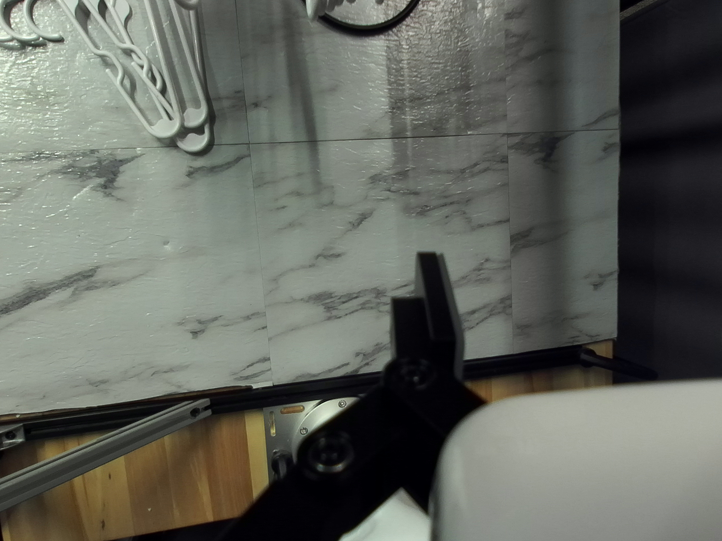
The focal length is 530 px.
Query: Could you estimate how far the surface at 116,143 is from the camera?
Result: 0.563 metres.
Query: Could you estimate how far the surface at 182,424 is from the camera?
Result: 0.567 metres.
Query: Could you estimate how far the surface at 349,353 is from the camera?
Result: 0.643 metres.
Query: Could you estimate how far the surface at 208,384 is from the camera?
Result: 0.613 metres.
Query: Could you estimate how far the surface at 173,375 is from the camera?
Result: 0.604 metres.
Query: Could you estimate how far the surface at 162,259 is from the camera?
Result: 0.587 metres.
